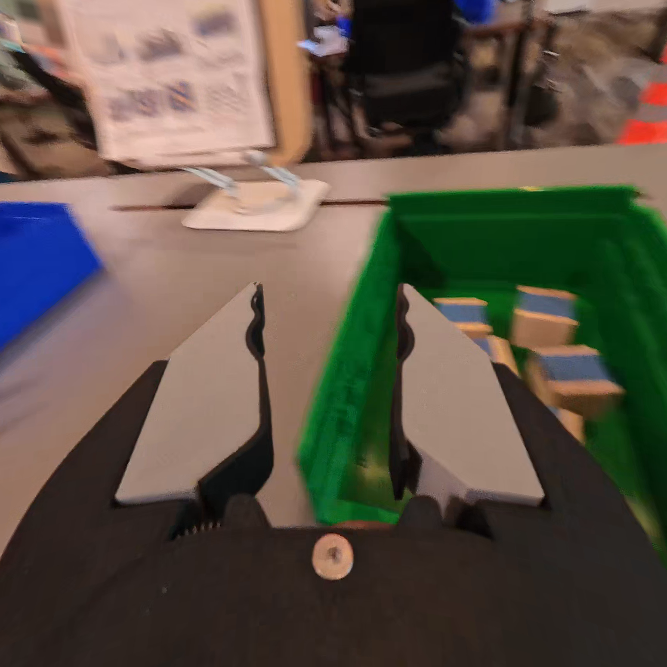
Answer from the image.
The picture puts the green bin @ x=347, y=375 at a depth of 24.0 centimeters.
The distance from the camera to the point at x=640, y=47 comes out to 327.4 centimeters.
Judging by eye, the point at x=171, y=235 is 59.1 centimeters from the camera.
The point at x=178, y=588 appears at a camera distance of 4.8 centimeters.
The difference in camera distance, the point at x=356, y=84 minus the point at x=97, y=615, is 173.6 centimeters.
